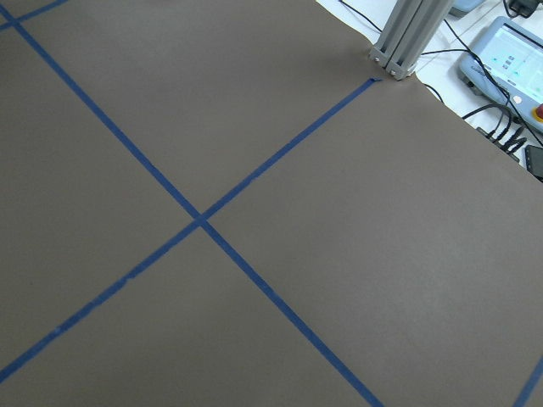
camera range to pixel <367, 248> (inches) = 19.0
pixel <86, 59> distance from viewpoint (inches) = 21.3
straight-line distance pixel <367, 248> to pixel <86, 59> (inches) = 17.9
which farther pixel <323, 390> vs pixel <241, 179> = pixel <241, 179>
